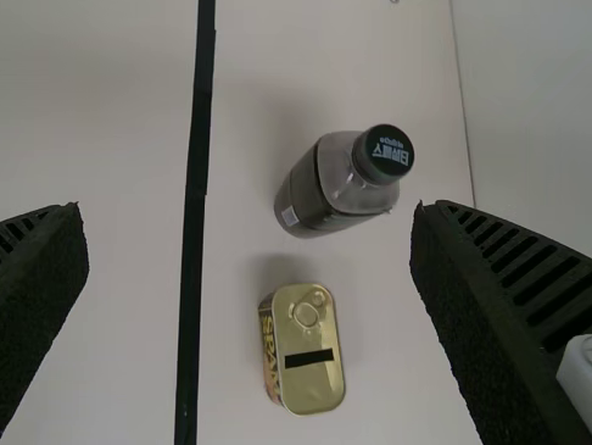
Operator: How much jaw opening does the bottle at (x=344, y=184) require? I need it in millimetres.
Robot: 70 mm.
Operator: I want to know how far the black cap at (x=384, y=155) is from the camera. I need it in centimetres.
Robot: 31.8 cm.
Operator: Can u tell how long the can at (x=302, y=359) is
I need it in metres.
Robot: 0.100 m.
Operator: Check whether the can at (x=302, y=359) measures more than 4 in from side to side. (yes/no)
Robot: No.
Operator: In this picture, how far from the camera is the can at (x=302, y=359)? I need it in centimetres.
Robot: 38.2 cm.
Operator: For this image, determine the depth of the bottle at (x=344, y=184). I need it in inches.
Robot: 13.4 in.
